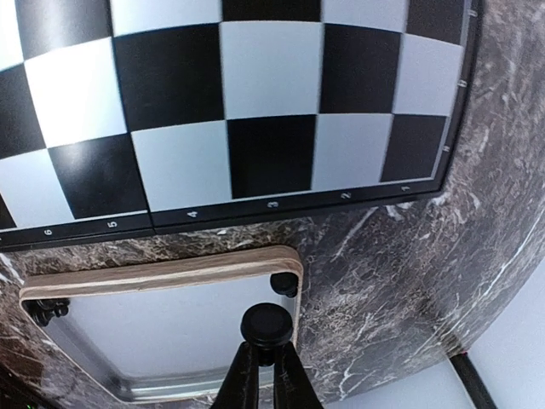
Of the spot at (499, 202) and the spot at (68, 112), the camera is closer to the spot at (68, 112).
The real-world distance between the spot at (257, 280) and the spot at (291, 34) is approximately 5.1 in.
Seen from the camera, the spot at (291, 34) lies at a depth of 3.1 in.
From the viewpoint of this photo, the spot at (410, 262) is 7.5 in away.
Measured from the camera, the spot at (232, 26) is 2.9 in away.
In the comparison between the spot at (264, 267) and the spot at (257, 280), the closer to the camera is the spot at (264, 267).
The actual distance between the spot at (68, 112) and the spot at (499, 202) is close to 10.7 in.
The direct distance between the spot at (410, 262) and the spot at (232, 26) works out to 7.4 in.
